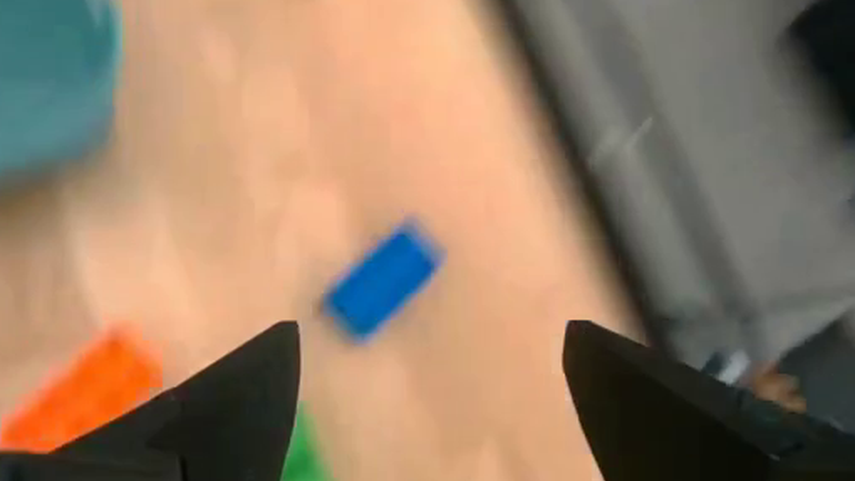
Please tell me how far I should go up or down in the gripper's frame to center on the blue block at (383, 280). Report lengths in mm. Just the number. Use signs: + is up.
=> -60
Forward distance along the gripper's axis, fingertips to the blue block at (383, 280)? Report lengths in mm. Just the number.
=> 165
